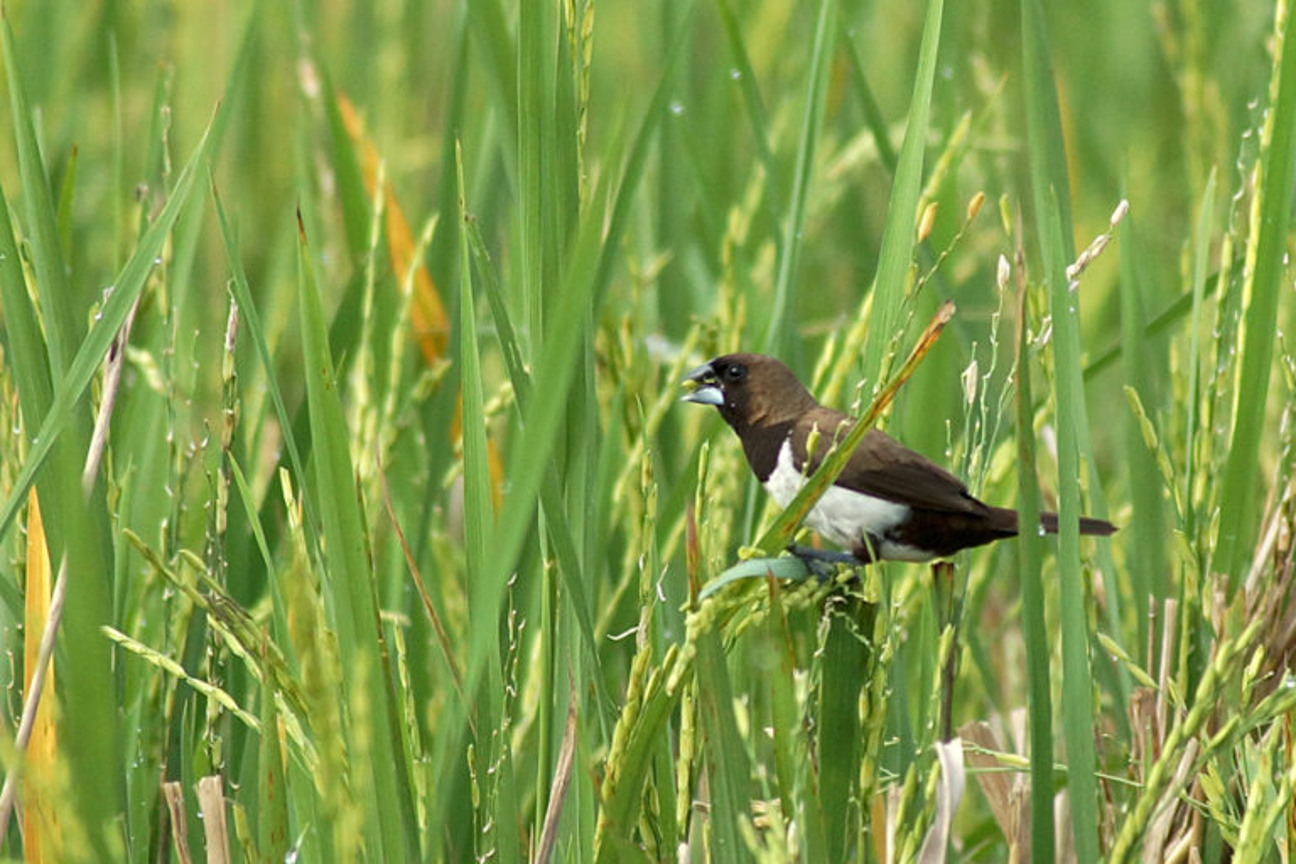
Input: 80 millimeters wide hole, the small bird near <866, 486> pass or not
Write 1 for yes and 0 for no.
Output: 1
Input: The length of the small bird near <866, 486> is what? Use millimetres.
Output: Approximately 112 millimeters.
